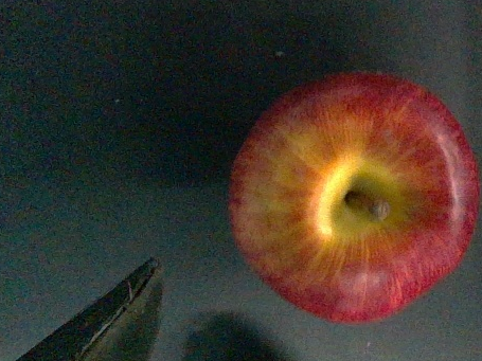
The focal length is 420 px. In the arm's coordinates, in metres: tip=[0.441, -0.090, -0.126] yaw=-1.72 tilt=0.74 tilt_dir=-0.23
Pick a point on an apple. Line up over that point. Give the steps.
Apple: pixel (356, 196)
Going straight down, the gripper lands at: (329, 276)
Offset right in the image ≈ 0.007 m
Offset up in the image ≈ 0.021 m
Image right, in the arm's axes = (cos(yaw), sin(yaw)) = (cos(-1.72), sin(-1.72)) = (-0.149, -0.989)
Image up, in the arm's axes = (-sin(yaw), cos(yaw)) = (0.989, -0.149)
Move = offset right × image right + offset up × image up = 0.007 × (-0.149, -0.989) + 0.021 × (0.989, -0.149) = (0.020, -0.010) m
New position = tip + move = (0.441, -0.090) + (0.020, -0.010) = (0.461, -0.100) m
Distance to move = √(0.020² + (-0.010)²) = 0.022 m
Already lined up (within 0.02 m)? 0.022 ≥ 0.02, so no
